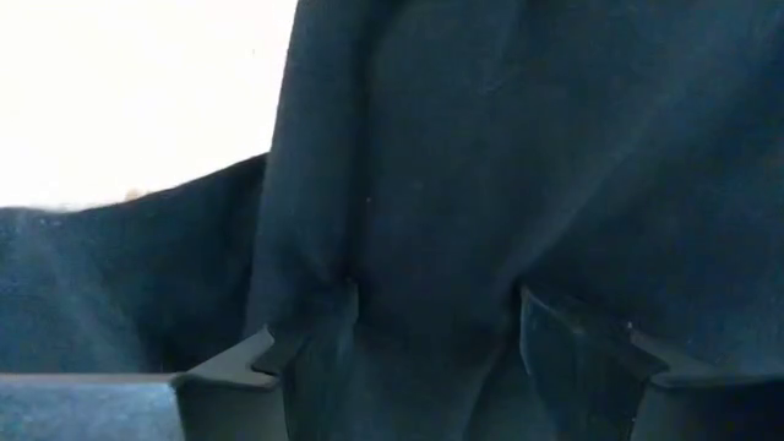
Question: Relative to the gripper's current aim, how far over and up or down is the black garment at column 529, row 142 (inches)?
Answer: 0.8 right, 1.6 up

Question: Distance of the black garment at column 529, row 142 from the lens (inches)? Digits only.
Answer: 3.6

